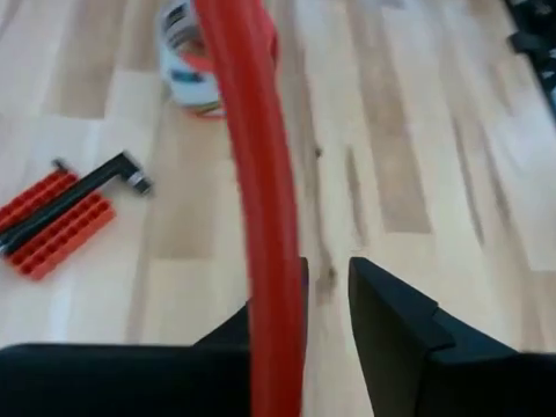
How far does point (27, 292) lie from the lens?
22.6 centimetres

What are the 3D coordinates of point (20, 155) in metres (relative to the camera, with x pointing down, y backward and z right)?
(-0.036, -0.261, -0.178)

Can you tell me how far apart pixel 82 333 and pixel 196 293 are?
6.9cm

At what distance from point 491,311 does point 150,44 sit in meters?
0.358

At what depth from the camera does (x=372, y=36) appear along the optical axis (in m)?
0.397

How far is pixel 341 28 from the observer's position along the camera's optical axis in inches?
15.40

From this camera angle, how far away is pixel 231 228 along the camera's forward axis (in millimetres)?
271

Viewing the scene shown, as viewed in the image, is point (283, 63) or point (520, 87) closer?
point (283, 63)

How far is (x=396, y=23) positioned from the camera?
41.5 cm

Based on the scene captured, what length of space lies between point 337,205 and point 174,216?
125 mm

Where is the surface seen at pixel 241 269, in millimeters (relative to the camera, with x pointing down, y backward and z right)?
(42, -259, -25)

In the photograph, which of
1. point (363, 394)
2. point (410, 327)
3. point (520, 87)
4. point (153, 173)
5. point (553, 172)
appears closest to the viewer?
point (410, 327)

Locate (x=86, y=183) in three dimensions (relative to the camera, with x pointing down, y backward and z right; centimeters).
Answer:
(-1.6, -24.3, -12.3)

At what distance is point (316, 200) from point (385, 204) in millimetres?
59

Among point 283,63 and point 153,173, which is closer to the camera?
point 153,173

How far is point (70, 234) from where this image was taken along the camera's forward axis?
23.5cm

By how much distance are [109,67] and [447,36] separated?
0.362 meters

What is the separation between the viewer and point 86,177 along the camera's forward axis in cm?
24.6

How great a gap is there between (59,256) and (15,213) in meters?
0.036

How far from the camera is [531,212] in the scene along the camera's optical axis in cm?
33.9

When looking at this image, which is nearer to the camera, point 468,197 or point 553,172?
point 468,197

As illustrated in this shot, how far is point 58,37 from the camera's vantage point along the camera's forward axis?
310 mm

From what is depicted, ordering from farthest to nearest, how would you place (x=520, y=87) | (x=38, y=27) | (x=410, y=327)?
(x=520, y=87), (x=38, y=27), (x=410, y=327)
